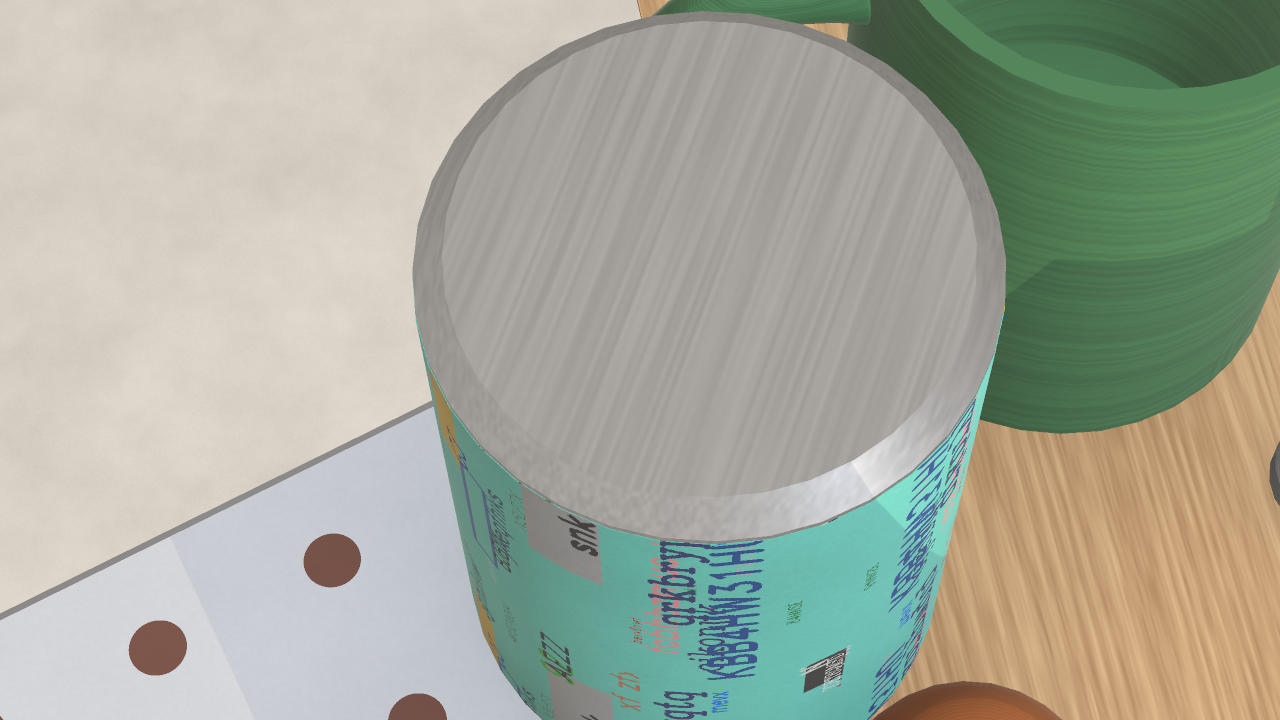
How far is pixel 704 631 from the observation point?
35.3 centimetres

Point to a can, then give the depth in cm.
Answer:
(707, 367), 32.9 cm

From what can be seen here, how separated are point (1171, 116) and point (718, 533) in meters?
0.08

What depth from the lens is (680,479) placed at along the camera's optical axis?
0.32 meters

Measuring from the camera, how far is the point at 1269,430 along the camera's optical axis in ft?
1.46

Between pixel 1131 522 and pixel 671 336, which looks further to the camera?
pixel 1131 522

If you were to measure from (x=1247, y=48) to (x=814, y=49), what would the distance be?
0.12 meters

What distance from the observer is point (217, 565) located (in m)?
0.44

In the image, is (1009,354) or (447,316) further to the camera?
(1009,354)

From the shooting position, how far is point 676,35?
1.145 feet

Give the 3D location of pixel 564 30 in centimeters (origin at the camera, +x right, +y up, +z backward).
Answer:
(-3.8, 16.5, -136.6)

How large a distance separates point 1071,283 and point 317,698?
0.441ft

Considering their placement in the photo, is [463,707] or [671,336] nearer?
[671,336]

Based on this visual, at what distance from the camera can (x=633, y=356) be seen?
0.33 m

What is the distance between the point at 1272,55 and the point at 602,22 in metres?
0.95

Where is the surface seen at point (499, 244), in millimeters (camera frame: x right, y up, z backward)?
(-17, 14, -337)

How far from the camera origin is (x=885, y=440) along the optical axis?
0.33 meters

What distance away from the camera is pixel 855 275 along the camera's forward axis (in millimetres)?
334
